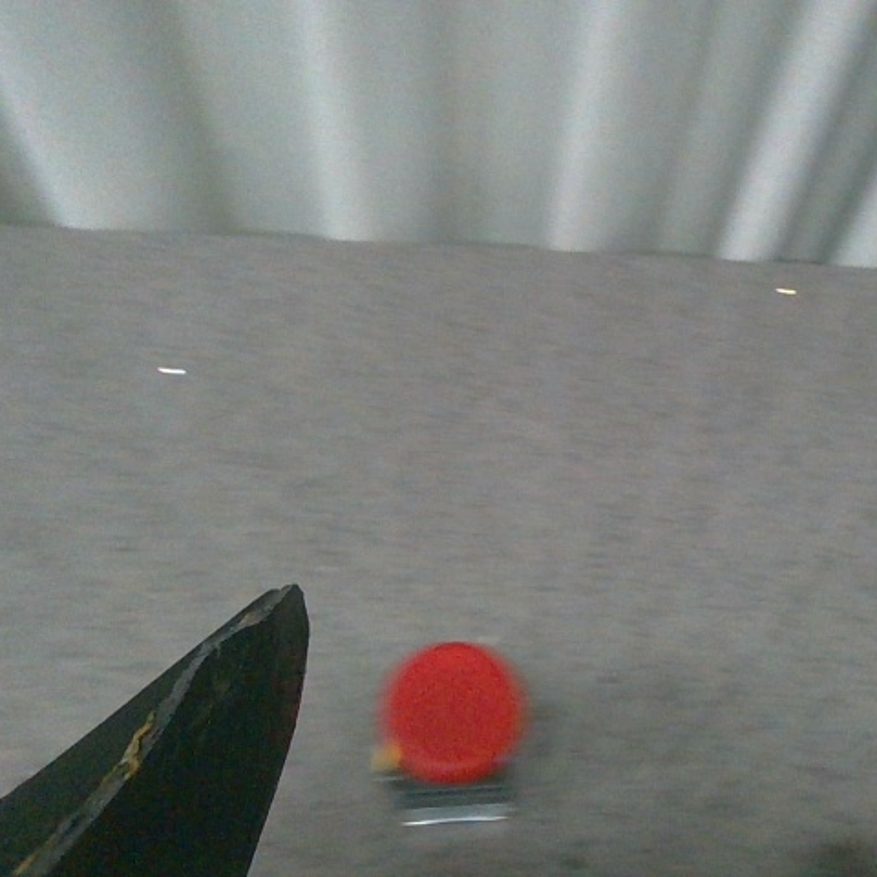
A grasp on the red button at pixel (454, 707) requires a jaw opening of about 0.037 meters.
